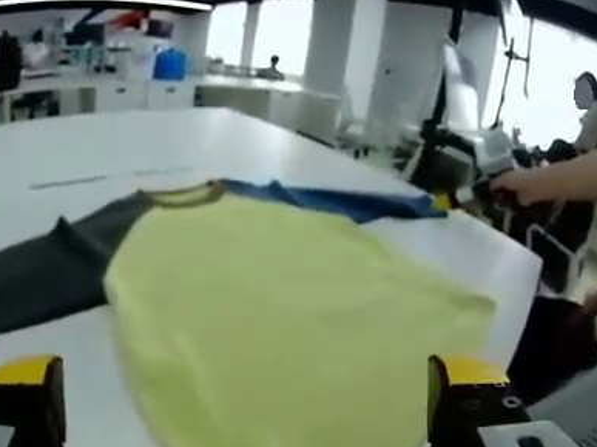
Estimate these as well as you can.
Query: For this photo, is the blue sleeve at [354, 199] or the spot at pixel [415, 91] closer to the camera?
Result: the blue sleeve at [354, 199]
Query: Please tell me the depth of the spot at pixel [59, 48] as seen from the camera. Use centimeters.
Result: 400cm
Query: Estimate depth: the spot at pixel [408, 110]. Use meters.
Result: 4.22m
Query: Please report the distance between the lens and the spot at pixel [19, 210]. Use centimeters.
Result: 32cm
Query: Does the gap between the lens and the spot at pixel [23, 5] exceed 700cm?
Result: no
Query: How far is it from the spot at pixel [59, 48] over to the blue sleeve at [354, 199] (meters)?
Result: 6.23m
